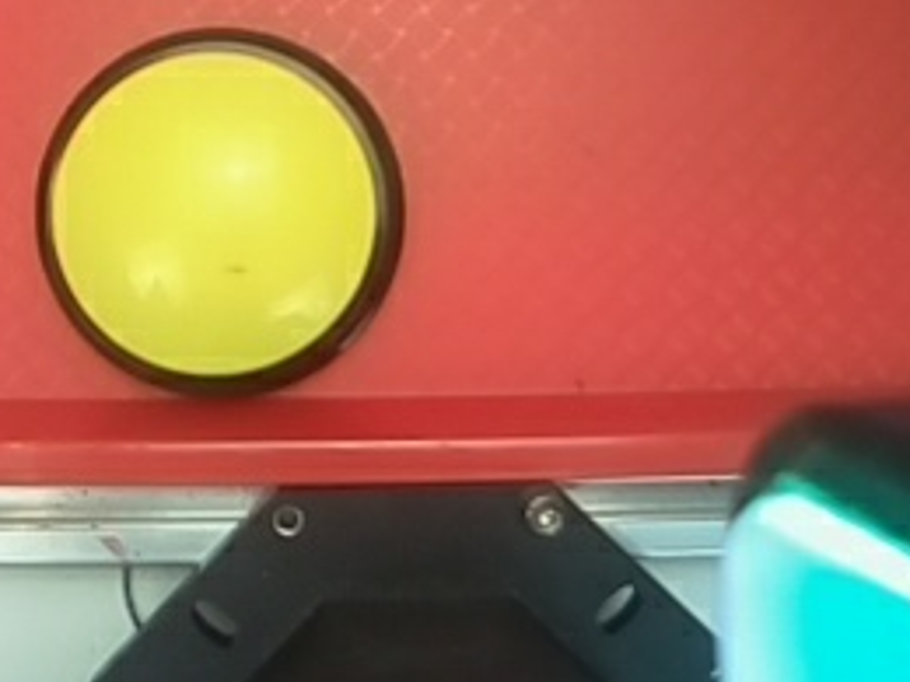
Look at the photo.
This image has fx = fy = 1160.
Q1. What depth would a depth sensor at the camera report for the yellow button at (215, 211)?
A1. 0.250m.

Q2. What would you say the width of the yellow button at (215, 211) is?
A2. 0.080m.

